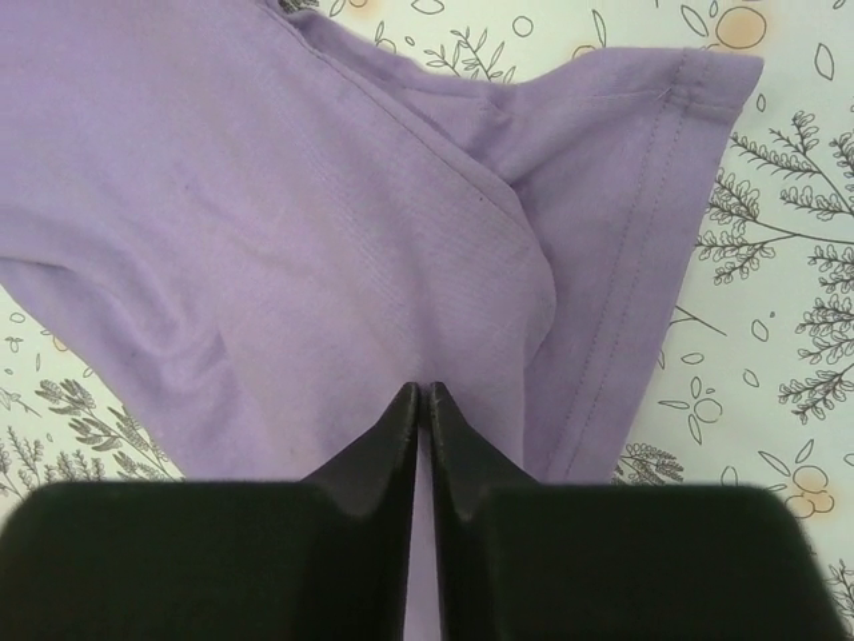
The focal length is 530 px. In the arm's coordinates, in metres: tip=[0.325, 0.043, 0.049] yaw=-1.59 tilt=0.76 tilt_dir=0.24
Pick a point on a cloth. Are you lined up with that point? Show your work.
Cloth: at (256, 270)
Where the gripper would land, going straight down: (448, 368)
Error right in the picture ≈ -0.062 m
Error up in the picture ≈ 0.034 m
Picture right, in the arm's axes = (cos(yaw), sin(yaw)) = (cos(-1.59), sin(-1.59)) = (-0.019, -1.000)
Picture up, in the arm's axes = (-sin(yaw), cos(yaw)) = (1.000, -0.019)
Move = error right * picture right + error up * picture up = -0.062 * (-0.019, -1.000) + 0.034 * (1.000, -0.019) = (0.035, 0.061) m
Target = tip + move = (0.325, 0.043) + (0.035, 0.061) = (0.360, 0.104) m
Length of the move = sqrt(0.035^2 + 0.061^2) = 0.070 m
Lined up (within 0.02 m)? 0.070 >= 0.02, so no
